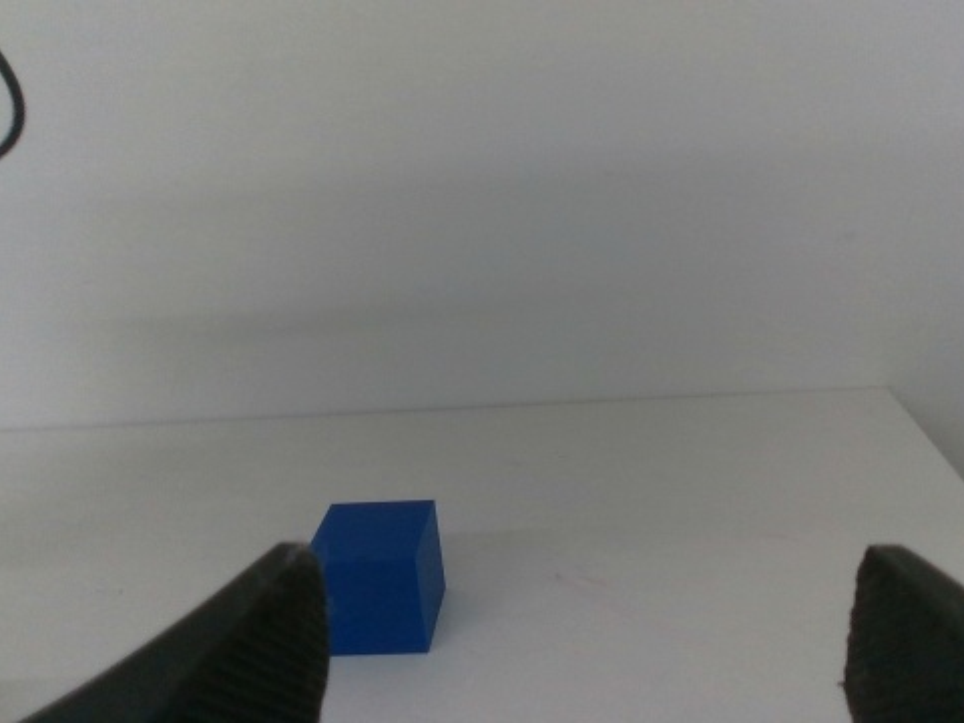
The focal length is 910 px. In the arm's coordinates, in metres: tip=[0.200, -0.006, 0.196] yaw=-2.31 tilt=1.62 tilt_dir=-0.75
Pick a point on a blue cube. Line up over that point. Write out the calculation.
Blue cube: at (374, 543)
Where the gripper would land: below the image
Offset right in the image ≈ -0.091 m
Offset up in the image ≈ 0.258 m
Image right, in the arm's axes = (cos(yaw), sin(yaw)) = (cos(-2.31), sin(-2.31)) = (-0.674, -0.739)
Image up, in the arm's axes = (-sin(yaw), cos(yaw)) = (0.739, -0.674)
Move = offset right × image right + offset up × image up = -0.091 × (-0.674, -0.739) + 0.258 × (0.739, -0.674) = (0.252, -0.107) m
Target = tip + move = (0.200, -0.006) + (0.252, -0.107) = (0.452, -0.113) m
Length of the move = √(0.252² + (-0.107)²) = 0.274 m
Lined up already (within 0.02 m)? 0.274 ≥ 0.02, so no
